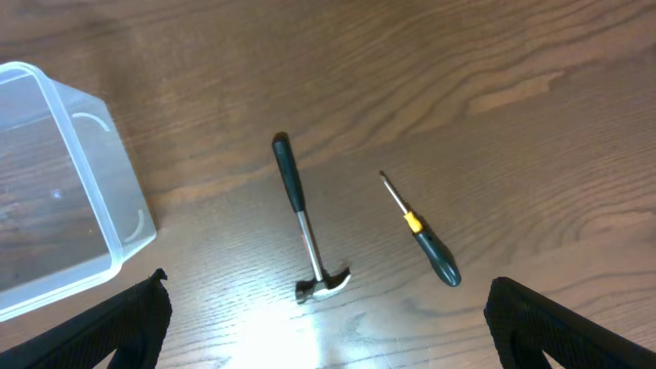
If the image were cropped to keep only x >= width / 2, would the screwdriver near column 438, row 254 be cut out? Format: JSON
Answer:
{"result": "no"}
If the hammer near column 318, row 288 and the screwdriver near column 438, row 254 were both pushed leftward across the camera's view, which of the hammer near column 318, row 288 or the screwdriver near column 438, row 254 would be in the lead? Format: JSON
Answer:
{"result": "the hammer"}
